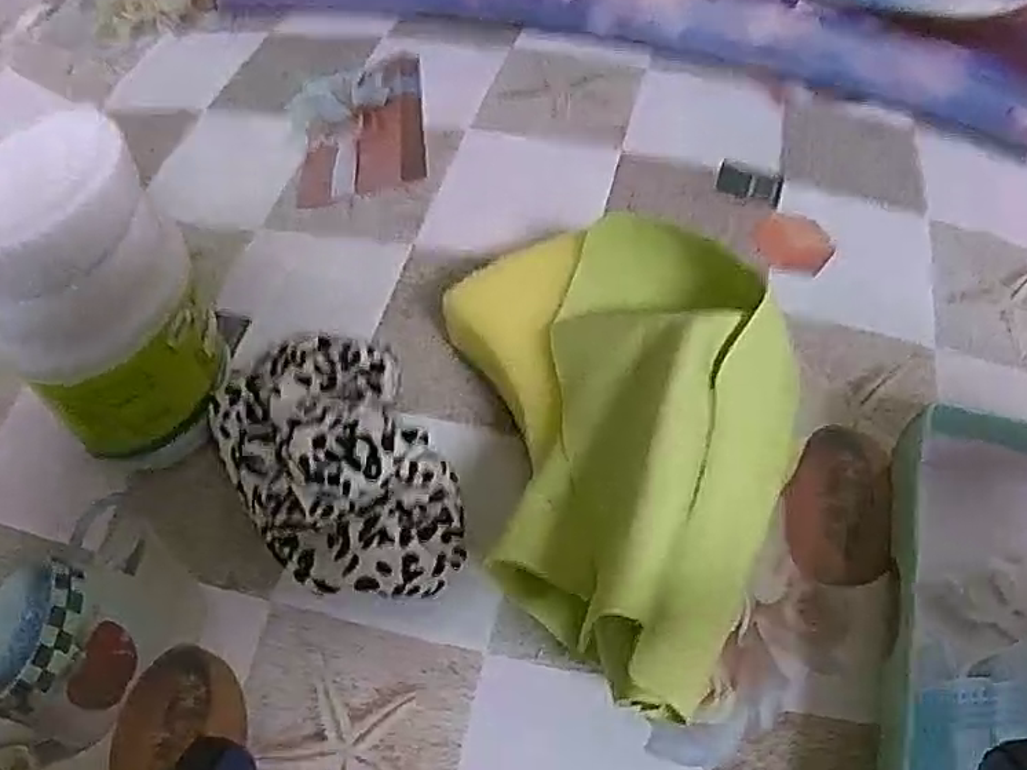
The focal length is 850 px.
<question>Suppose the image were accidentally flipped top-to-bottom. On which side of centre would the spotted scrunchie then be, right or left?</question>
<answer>left</answer>
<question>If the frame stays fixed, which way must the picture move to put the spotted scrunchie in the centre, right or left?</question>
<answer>right</answer>
